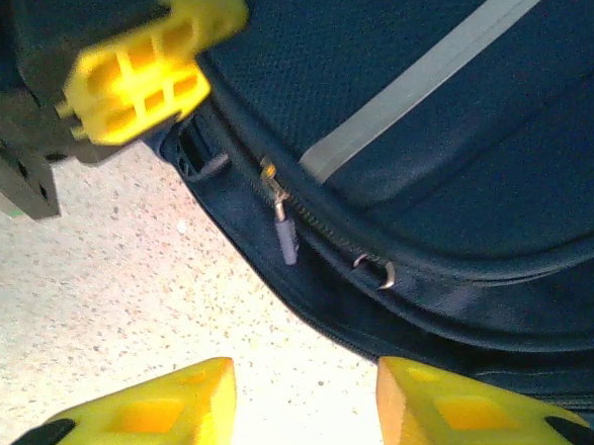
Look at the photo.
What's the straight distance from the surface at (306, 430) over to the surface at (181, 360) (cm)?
Between the surface at (306, 430) and the surface at (181, 360), the distance is 10 cm.

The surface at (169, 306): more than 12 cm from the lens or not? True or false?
true

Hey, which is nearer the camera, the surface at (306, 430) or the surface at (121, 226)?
Weighing the surface at (306, 430) against the surface at (121, 226) for camera distance, the nearer is the surface at (306, 430).

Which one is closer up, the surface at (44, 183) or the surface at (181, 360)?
Of the two, the surface at (44, 183) and the surface at (181, 360), the one nearest the camera is the surface at (44, 183).

